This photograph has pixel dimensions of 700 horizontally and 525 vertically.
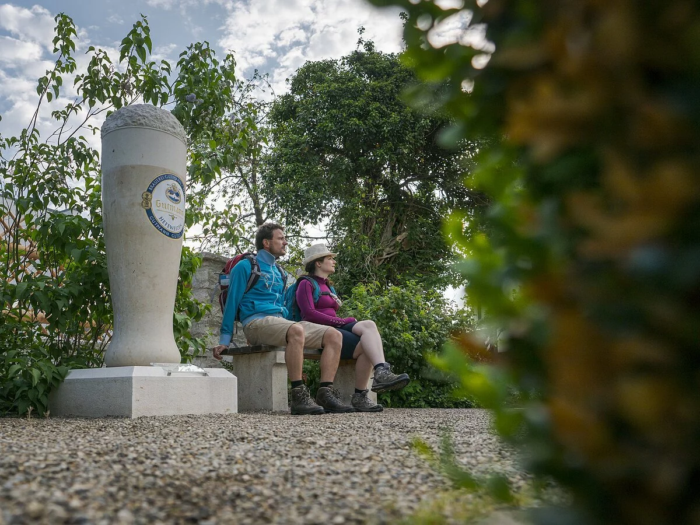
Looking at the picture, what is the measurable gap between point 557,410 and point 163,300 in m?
3.81

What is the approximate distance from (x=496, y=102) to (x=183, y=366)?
357cm

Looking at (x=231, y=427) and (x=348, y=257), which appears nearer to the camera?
(x=231, y=427)

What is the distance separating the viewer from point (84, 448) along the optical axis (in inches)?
80.5

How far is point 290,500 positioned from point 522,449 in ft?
2.35

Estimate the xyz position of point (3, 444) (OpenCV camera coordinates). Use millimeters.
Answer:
(-1283, 672, 2176)

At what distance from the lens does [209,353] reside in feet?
23.3

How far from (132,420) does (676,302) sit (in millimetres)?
3187

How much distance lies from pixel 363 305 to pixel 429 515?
5232 millimetres

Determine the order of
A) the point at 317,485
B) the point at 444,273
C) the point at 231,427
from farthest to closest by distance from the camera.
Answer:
the point at 444,273, the point at 231,427, the point at 317,485

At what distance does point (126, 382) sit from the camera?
360cm

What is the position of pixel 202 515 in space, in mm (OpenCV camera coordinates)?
(-302, 518, 1201)

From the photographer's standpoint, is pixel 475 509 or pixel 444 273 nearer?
pixel 475 509

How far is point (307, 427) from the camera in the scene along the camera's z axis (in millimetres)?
2926

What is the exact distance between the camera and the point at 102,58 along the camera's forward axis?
17.1ft

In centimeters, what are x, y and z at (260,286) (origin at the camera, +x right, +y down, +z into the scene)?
(-71, 19, 468)

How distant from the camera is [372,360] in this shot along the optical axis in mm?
4555

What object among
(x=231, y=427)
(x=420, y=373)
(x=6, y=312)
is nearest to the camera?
(x=231, y=427)

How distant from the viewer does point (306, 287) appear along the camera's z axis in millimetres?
4777

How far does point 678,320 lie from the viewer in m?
0.60

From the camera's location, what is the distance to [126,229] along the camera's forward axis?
401 cm

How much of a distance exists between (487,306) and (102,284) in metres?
4.12

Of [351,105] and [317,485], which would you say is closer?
[317,485]
